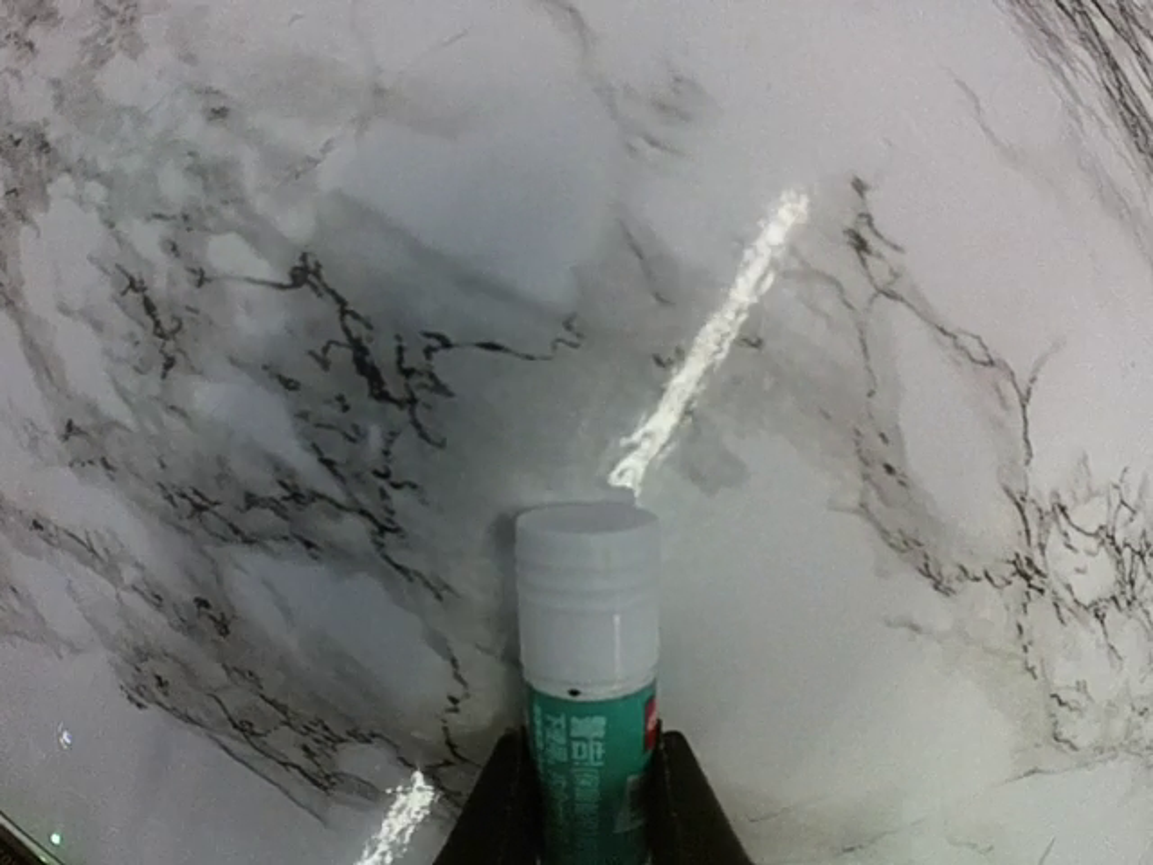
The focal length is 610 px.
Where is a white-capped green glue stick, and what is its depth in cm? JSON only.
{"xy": [586, 557], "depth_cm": 7.5}
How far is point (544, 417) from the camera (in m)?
0.090
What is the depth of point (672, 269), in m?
0.090
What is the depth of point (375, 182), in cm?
8.4
